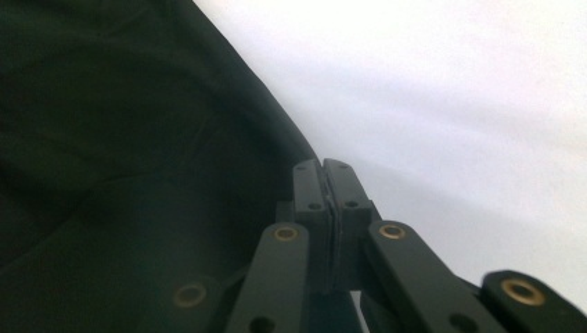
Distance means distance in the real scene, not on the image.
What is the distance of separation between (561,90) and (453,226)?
0.096 m

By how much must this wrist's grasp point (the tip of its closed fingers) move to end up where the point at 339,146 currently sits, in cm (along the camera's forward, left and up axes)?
(3.1, -1.4, 1.6)

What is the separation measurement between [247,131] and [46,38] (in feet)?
0.459

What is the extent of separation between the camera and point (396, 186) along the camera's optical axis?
13.5 cm

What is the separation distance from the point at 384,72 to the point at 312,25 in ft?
0.172

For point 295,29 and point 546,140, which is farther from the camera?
point 295,29

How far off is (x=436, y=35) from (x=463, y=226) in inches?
4.29

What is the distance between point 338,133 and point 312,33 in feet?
0.223

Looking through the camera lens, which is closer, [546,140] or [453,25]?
[546,140]

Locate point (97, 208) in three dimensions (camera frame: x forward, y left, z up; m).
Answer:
(0.147, 0.096, -0.021)

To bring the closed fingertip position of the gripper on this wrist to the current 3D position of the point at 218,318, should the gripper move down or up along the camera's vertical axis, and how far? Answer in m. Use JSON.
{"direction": "down", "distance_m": 0.020}

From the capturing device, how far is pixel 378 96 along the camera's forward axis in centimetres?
15.5

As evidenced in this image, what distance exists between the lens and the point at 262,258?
63 millimetres

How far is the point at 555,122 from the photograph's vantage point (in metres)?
0.144

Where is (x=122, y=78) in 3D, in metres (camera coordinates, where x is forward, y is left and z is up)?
(0.174, 0.099, 0.051)

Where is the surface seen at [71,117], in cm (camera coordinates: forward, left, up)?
(16.6, 12.3, 2.7)

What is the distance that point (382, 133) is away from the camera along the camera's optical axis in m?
0.146

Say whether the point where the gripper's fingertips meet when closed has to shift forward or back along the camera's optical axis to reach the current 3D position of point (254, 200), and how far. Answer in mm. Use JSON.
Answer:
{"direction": "forward", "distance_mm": 32}

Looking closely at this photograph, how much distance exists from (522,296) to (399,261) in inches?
0.84

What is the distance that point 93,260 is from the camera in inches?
5.24

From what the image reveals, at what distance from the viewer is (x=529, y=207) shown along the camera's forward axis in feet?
0.423

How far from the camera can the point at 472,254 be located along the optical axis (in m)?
0.122

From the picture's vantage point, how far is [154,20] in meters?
0.184

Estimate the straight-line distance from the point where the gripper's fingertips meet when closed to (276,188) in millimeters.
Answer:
38
